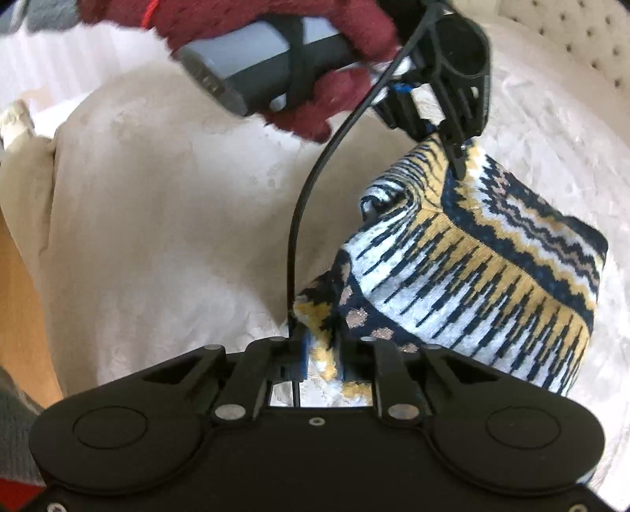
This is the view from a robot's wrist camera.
- Depth estimate for the spot at pixel [272, 238], please. In cm, please.
- 25.7 centimetres, roughly.
- If I'm looking through this camera, how far away is the spot at pixel [322, 56], in cm?
- The depth is 9.7 centimetres.
- the depth at the spot at pixel [193, 318], in cm?
- The spot at pixel [193, 318] sits about 21.9 centimetres away.
- Identify the one closer to the camera: the spot at pixel [75, 258] or the spot at pixel [505, 149].
- The spot at pixel [75, 258], it seems.
- Tell me the distance from the viewpoint to the spot at pixel [329, 35]. In cm, please.
- It's roughly 9.2 centimetres from the lens.
- Is the spot at pixel [320, 200] more than 42 centimetres from where the picture was taken?
- Nope.
